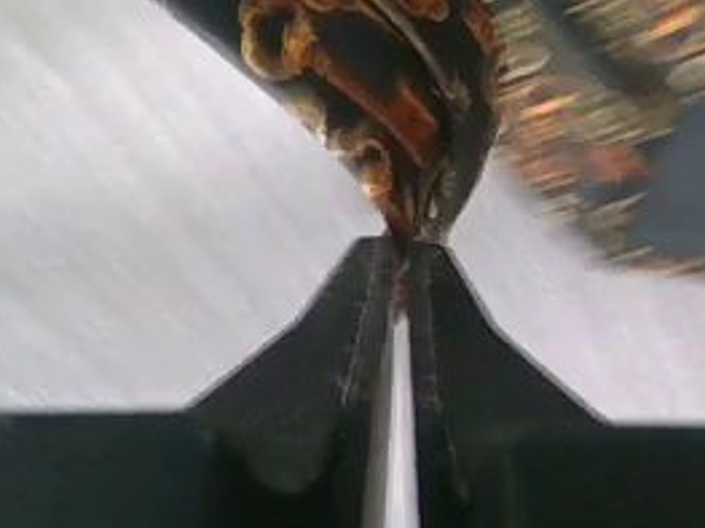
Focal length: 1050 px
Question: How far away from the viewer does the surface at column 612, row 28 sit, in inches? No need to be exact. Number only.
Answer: 7

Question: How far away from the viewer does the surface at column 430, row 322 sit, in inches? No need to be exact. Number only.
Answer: 4

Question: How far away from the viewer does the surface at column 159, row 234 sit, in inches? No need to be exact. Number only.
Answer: 11

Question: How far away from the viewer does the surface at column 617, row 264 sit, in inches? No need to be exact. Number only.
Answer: 10

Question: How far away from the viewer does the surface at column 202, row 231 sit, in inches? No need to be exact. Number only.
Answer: 10

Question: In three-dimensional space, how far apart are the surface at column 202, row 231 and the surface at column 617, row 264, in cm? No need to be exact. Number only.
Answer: 10

